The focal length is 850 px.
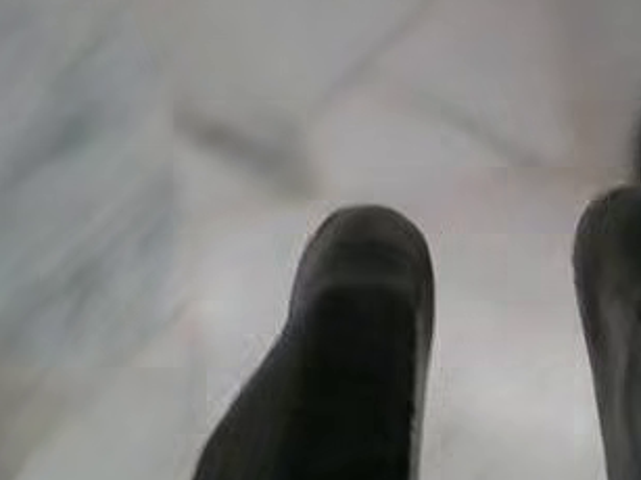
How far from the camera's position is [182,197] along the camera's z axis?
2.190 ft

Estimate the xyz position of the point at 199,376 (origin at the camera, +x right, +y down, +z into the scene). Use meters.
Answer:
(-0.093, 0.108, 0.694)

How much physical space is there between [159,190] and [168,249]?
1.80 inches

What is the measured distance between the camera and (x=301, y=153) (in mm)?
641

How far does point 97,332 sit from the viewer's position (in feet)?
2.333

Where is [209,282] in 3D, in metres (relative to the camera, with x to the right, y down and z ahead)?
(-0.083, 0.033, 0.676)

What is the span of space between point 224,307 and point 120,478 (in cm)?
18.3

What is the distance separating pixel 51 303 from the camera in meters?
0.720

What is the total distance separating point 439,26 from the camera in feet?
1.963

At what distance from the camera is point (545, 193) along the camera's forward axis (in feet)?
1.987

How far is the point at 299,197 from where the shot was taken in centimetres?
64.8

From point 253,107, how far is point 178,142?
0.213 feet

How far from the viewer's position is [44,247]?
2.329ft

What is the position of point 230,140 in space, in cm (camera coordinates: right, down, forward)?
(-6.5, -7.5, 65.1)

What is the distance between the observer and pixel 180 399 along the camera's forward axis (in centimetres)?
70.3
